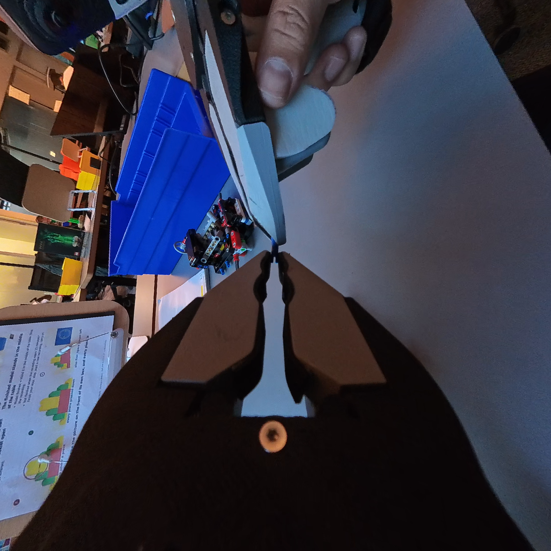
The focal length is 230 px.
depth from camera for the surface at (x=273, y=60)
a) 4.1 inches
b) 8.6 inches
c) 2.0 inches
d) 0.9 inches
a
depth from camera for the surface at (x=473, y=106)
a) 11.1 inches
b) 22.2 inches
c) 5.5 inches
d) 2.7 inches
c
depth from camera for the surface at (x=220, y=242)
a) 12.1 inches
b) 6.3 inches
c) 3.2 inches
a
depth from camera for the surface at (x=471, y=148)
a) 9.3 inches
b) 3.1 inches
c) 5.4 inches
c
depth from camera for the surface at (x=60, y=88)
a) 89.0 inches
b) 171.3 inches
b
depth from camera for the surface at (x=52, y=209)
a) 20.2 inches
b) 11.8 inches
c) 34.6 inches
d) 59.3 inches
d
